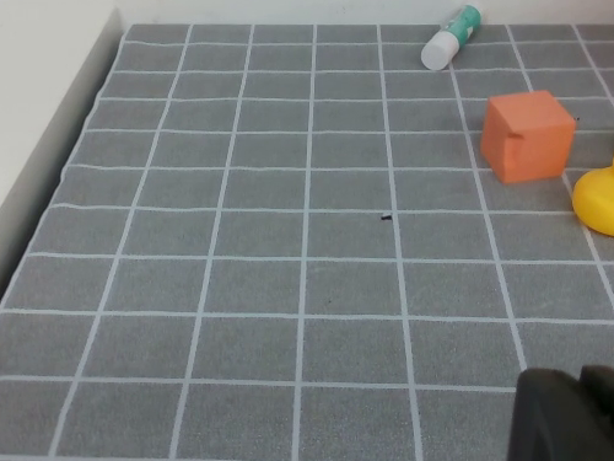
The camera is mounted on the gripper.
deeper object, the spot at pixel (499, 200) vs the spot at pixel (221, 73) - the spot at pixel (221, 73)
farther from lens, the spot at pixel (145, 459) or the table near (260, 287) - the table near (260, 287)
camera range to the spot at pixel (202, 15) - 62.9cm
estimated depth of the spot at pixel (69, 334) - 36.6cm
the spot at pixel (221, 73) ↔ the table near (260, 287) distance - 23.8cm
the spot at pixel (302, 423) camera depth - 32.6cm
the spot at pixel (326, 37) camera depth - 61.4cm
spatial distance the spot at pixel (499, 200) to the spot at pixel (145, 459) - 25.4cm
